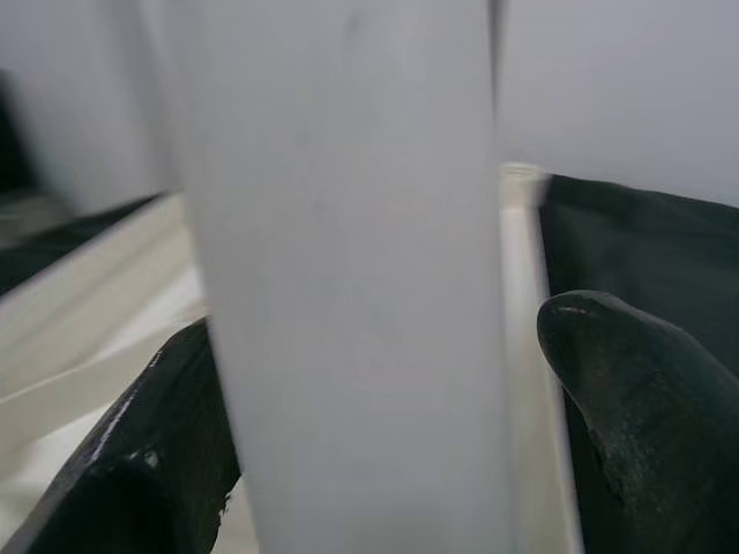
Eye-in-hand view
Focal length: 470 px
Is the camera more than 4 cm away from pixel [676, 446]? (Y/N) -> Y
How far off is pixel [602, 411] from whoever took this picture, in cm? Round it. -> 8
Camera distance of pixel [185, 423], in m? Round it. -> 0.06
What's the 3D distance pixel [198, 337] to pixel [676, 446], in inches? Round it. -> 3
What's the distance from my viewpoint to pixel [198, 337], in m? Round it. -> 0.07
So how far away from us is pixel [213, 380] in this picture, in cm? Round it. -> 7
